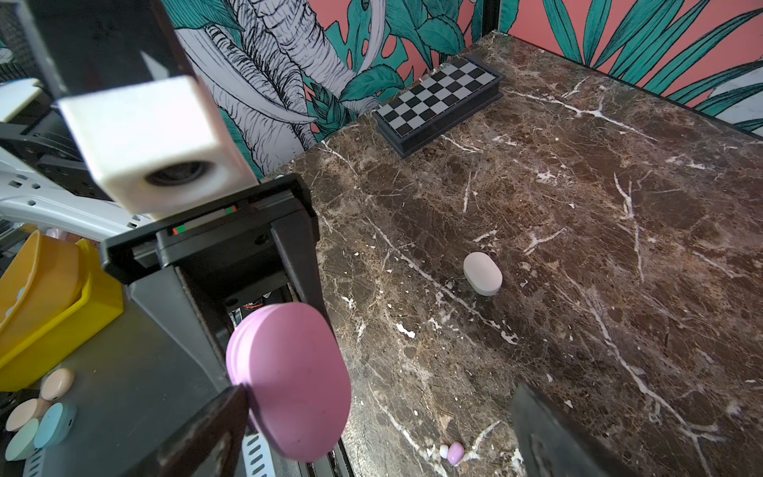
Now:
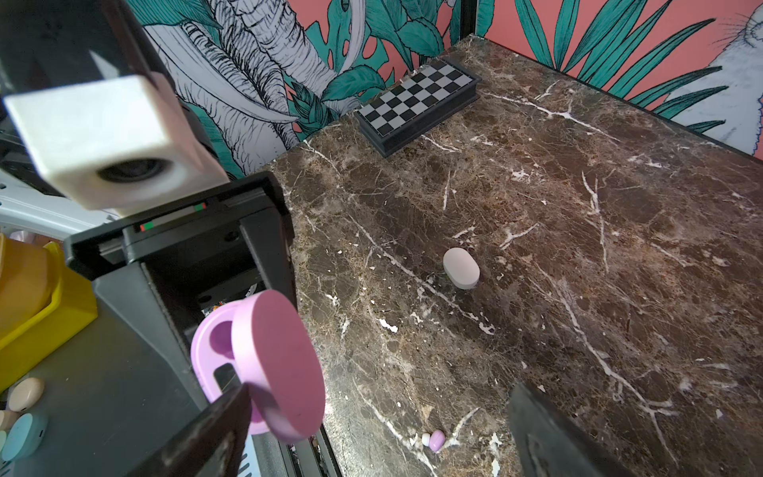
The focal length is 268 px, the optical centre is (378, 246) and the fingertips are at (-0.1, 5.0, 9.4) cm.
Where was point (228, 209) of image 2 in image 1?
[258, 212]
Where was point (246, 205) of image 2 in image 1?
[276, 208]
